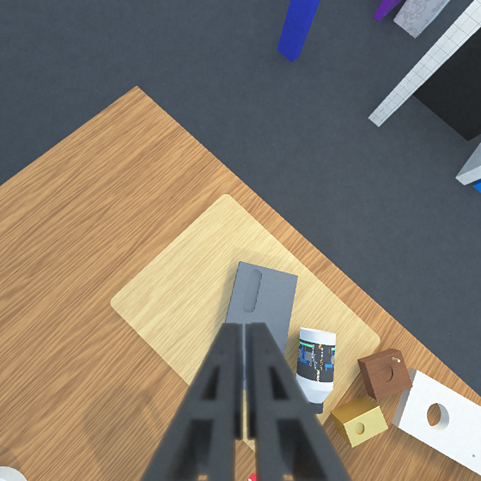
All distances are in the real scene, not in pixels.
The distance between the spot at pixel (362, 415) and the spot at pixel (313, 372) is 10 cm.
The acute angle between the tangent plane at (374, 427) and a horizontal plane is 0 deg.
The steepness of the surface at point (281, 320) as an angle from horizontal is 0 deg.
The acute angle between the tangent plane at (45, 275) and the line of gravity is 90 deg.
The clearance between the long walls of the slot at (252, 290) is 2 cm.
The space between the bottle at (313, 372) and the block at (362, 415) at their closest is 3 cm.
